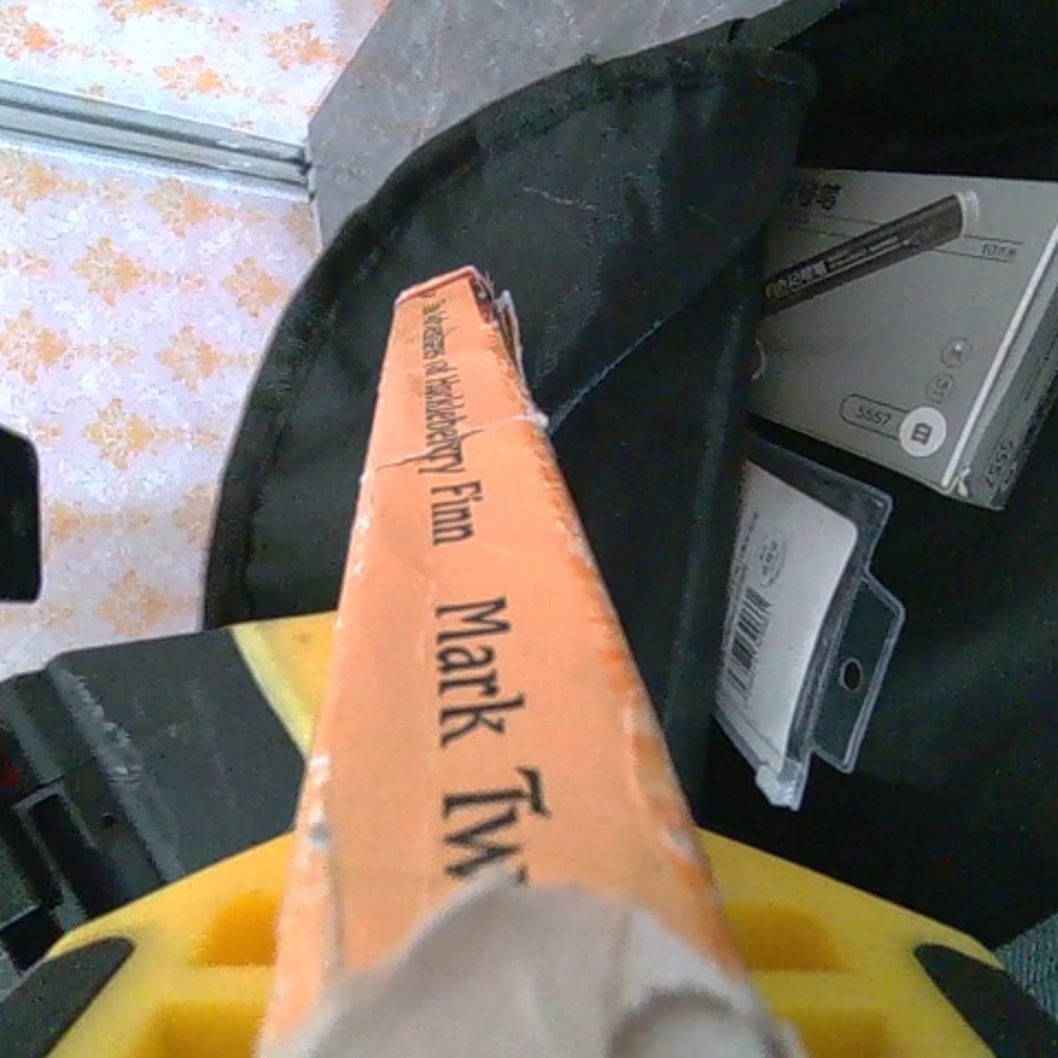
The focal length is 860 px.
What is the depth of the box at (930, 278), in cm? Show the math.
Physical span ≈ 8.3 cm
Edges: (857, 454), (972, 178)
Apparent span = √((972 - 857)² + (454 - 178)²) = 299 px
Depth = focal length · physical span / apparent span = 860 · 8.3 / 299 = 23.9 cm
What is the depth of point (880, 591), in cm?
30.0
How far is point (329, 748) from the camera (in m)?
0.067
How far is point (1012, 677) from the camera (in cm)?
26.6
